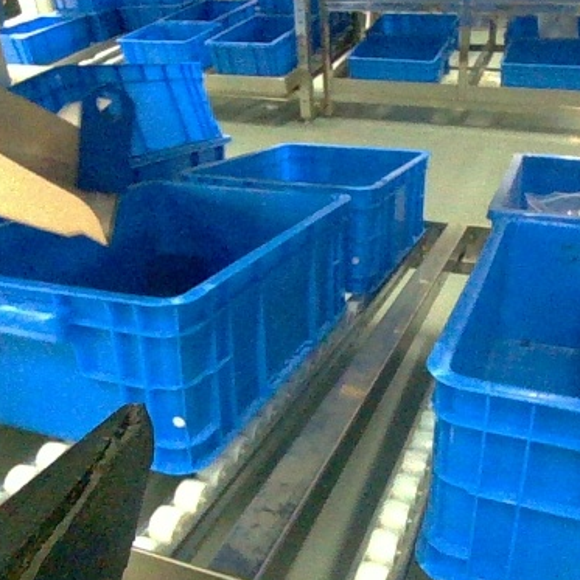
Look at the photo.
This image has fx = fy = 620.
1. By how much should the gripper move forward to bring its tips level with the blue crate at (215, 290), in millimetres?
368
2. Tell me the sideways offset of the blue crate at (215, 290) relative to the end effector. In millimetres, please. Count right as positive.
-123
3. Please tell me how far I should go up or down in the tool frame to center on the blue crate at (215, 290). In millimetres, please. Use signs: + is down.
189
